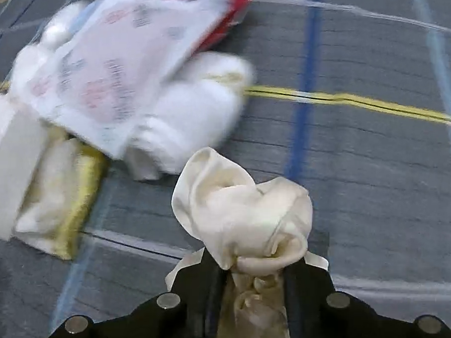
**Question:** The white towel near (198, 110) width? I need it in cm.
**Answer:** ~3.7 centimeters

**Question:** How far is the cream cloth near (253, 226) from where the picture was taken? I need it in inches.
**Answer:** ~3.6 inches

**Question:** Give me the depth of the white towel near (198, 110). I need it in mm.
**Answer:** ~141 millimeters

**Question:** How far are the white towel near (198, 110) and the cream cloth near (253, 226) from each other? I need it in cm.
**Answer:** ~7.1 centimeters

